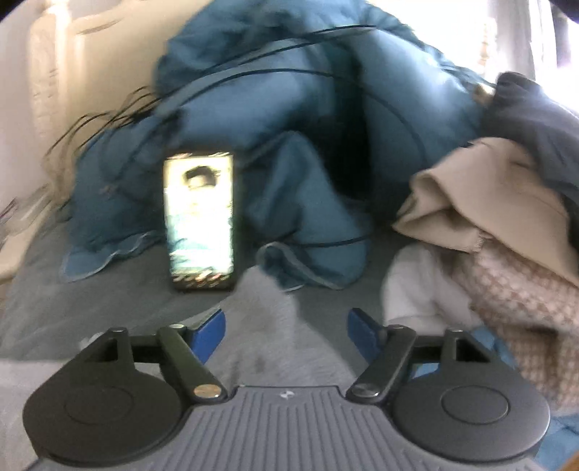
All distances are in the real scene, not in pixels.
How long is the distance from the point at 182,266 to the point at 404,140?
289 millimetres

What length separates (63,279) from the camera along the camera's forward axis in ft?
0.87

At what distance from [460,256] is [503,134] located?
0.16 metres

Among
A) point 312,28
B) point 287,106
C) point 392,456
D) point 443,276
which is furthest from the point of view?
point 312,28

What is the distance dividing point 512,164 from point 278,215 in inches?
10.81

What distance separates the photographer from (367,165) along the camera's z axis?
0.36 metres

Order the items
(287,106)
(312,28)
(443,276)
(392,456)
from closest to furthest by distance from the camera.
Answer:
(392,456) < (443,276) < (287,106) < (312,28)

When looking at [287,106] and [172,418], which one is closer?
[172,418]

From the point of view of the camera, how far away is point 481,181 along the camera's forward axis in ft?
0.71

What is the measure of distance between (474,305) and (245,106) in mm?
304

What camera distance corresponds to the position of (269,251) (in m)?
0.29

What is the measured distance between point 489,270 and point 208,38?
0.56 m

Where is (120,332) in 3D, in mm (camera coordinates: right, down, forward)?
(-60, 30, 81)

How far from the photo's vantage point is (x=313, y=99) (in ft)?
0.98

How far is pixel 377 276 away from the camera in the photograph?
0.31m

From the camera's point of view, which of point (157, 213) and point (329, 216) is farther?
point (157, 213)

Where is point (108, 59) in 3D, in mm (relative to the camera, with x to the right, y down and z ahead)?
(-435, -461, 423)

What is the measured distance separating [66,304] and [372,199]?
404 millimetres

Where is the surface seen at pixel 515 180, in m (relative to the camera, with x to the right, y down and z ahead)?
(0.244, -0.074, 0.206)

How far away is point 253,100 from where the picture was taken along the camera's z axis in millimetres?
260

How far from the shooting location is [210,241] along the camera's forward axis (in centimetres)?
28.8

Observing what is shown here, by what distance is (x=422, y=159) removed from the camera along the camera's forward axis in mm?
261

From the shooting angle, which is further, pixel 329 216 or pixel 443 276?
pixel 329 216
